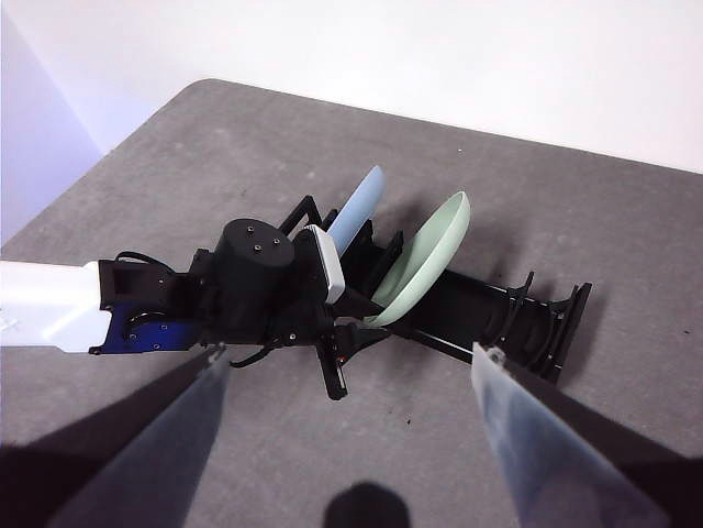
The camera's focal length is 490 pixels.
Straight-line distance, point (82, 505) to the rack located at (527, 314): 611 mm.
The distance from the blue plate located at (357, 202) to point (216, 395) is 472 mm.
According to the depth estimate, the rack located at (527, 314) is 626 mm from the camera.
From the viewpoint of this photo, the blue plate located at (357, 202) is 578 mm away.
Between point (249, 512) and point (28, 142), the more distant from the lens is point (28, 142).
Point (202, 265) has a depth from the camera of 408 mm.
